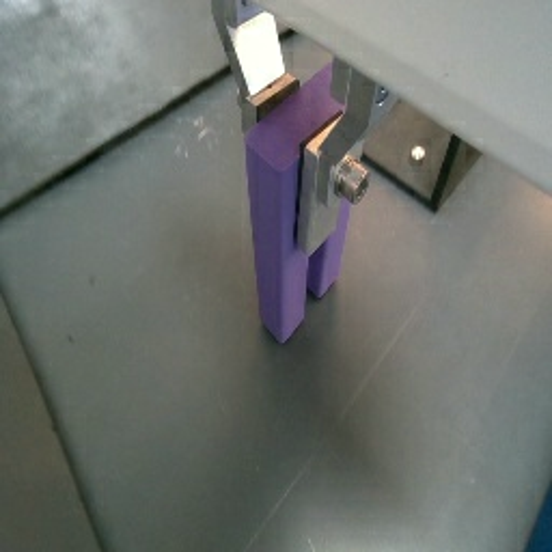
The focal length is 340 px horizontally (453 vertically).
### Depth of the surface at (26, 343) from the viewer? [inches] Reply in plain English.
From the viewpoint of this photo, the surface at (26, 343) is 8.0 inches away.

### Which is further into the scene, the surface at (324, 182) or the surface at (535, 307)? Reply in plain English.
In this photo, of the surface at (324, 182) and the surface at (535, 307), the more distant one is the surface at (535, 307).

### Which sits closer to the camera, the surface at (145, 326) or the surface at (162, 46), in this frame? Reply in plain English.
Comparing the surface at (145, 326) with the surface at (162, 46), the nearer to the camera is the surface at (145, 326).

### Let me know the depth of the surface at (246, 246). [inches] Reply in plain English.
The distance from the camera to the surface at (246, 246) is 9.3 inches.

